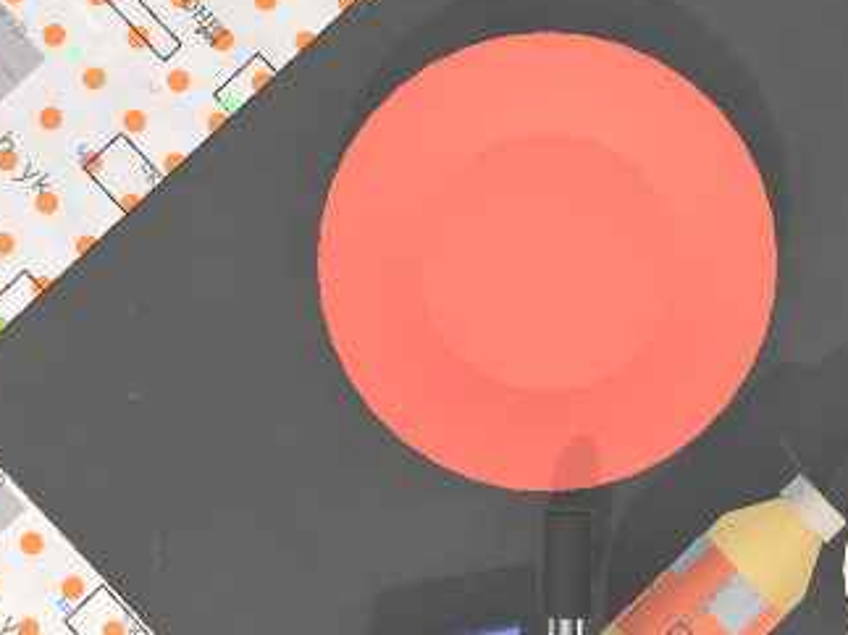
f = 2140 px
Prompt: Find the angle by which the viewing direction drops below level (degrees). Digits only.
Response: 86

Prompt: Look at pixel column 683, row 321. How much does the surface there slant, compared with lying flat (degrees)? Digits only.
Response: 21

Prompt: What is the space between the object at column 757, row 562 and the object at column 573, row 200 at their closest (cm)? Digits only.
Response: 4

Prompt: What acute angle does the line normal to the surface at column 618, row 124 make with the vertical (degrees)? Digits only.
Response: 20

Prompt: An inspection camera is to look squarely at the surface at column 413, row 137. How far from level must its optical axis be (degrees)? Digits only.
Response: 75

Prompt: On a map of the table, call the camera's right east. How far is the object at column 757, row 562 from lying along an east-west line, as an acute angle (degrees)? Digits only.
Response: 43

